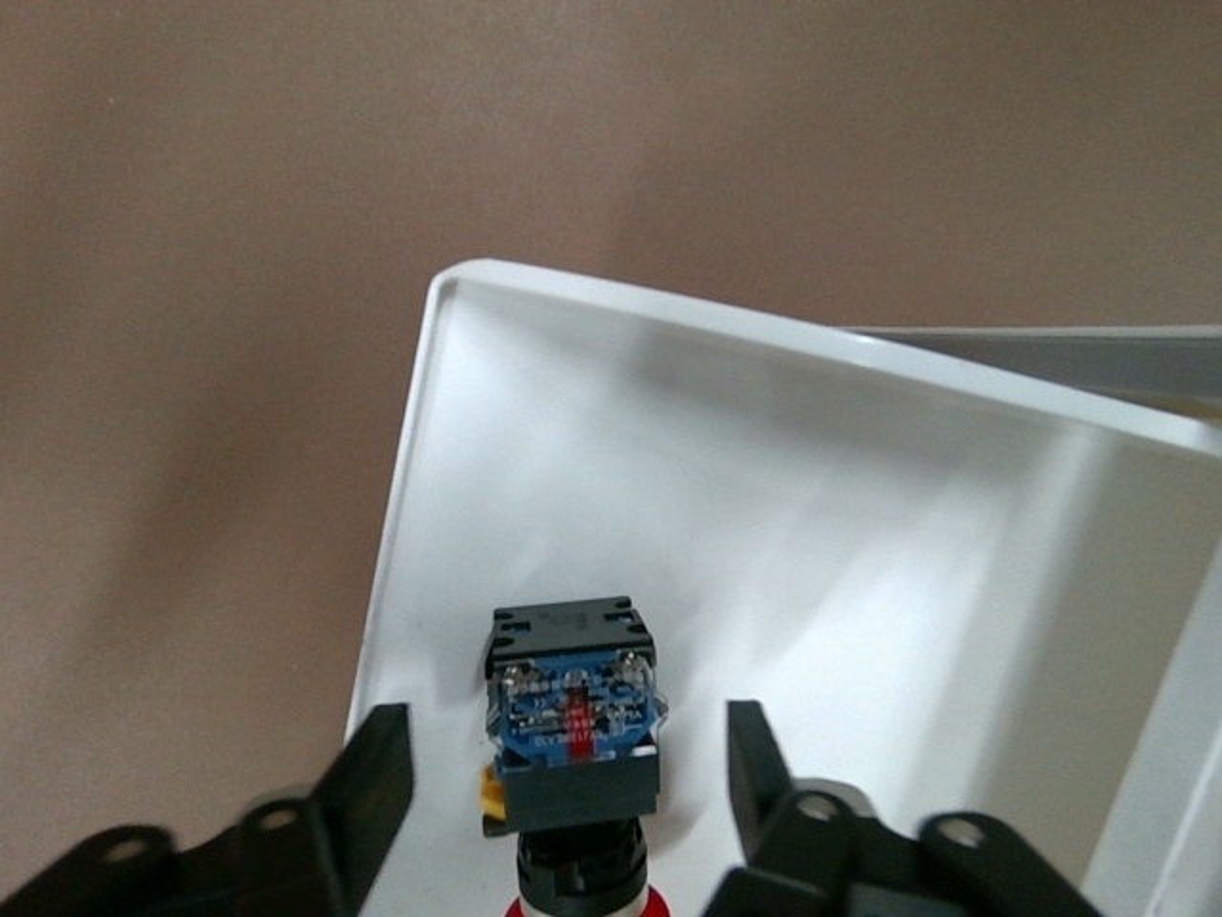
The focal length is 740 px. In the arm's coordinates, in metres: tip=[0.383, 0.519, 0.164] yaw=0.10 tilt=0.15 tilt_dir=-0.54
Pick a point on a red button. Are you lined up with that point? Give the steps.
Red button: pixel (573, 715)
Going straight down, the gripper lands at: (566, 730)
Offset right in the picture ≈ 0.000 m
Offset up in the picture ≈ 0.014 m
Picture right, in the arm's axes = (cos(yaw), sin(yaw)) = (cos(0.10), sin(0.10)) = (0.995, 0.100)
Picture up, in the arm's axes = (-sin(yaw), cos(yaw)) = (-0.100, 0.995)
Move = offset right · picture right + offset up · picture up = 0.000 · (0.995, 0.100) + 0.014 · (-0.100, 0.995) = (-0.001, 0.014) m
New position = tip + move = (0.383, 0.519) + (-0.001, 0.014) = (0.382, 0.533) m
Length of the move = √((-0.001)² + 0.014²) = 0.014 m
Lined up (within 0.02 m)? 0.014 < 0.02, so yes
